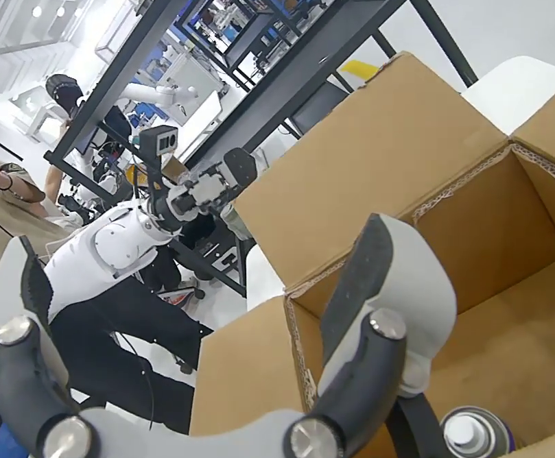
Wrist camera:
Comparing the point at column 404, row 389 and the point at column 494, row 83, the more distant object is the point at column 494, row 83.
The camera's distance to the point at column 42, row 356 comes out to 0.07 m.
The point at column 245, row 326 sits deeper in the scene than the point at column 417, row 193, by 0.05 m.
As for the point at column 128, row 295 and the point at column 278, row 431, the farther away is the point at column 128, row 295.
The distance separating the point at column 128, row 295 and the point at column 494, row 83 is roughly 0.85 m.
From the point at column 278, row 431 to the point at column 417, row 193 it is 0.28 m.
